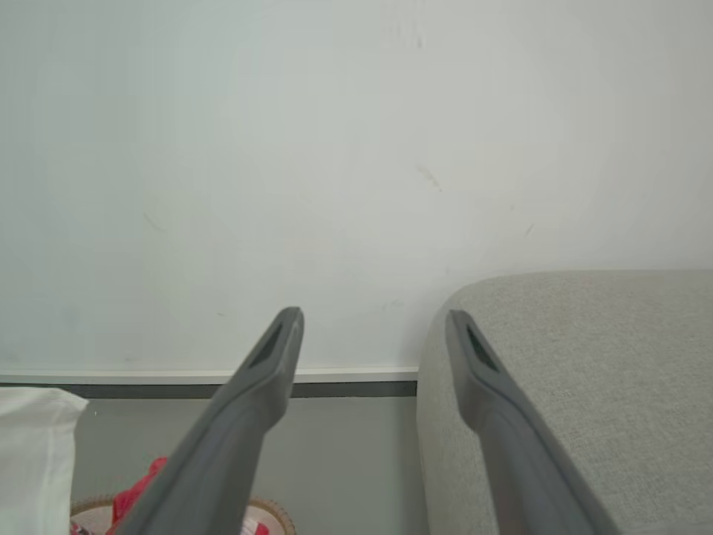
I need the actual distance from the surface at 1,174 to the surface at 433,73, not the on-screen one. (Unit: inches)
The 3D distance between the surface at 1,174 and the surface at 433,73 comes to 25.5 in.
How far apart, point to point, are the surface at 50,229 and the surface at 584,172, in inches?
The distance of the surface at 50,229 from the surface at 584,172 is about 32.7 in.
Where along the depth axis is the surface at 1,174, counting from the camera, in inches?
The surface at 1,174 is at a depth of 21.9 in.
